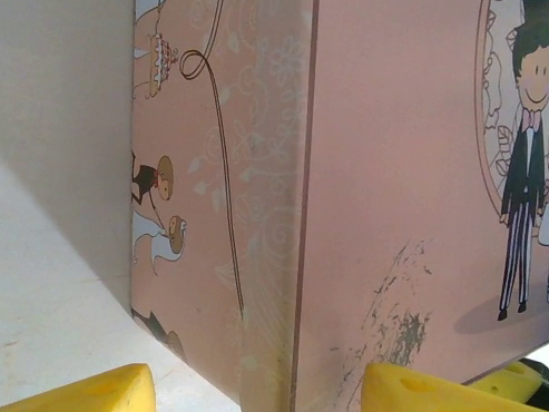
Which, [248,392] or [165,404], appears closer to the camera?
[248,392]

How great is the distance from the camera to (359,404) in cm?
10.2

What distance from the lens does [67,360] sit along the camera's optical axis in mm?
138

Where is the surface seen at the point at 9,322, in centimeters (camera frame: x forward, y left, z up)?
(12.6, 8.0, -3.5)

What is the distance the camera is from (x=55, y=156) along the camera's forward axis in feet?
0.427

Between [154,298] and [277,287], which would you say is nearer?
[277,287]

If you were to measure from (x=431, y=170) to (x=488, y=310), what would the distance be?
58mm

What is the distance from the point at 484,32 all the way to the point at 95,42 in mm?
112

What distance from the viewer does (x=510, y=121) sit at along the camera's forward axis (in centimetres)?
13.4

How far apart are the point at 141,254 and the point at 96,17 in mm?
76

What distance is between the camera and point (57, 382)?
0.449ft

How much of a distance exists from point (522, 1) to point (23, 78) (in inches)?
5.69

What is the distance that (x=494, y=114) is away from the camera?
127 mm

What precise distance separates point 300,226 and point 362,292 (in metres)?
0.026

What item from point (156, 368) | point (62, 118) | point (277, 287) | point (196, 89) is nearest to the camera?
point (277, 287)

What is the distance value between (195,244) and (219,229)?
1.3 centimetres

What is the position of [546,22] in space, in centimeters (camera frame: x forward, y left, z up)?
(14.1, -8.4, 5.7)

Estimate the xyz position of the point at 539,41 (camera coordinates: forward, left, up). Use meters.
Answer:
(0.139, -0.081, 0.050)

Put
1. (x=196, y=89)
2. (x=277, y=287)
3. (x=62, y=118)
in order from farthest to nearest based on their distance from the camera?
(x=62, y=118), (x=196, y=89), (x=277, y=287)

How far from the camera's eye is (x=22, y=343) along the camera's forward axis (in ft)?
0.423

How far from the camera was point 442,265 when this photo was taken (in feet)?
0.391

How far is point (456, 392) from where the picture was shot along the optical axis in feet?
0.247
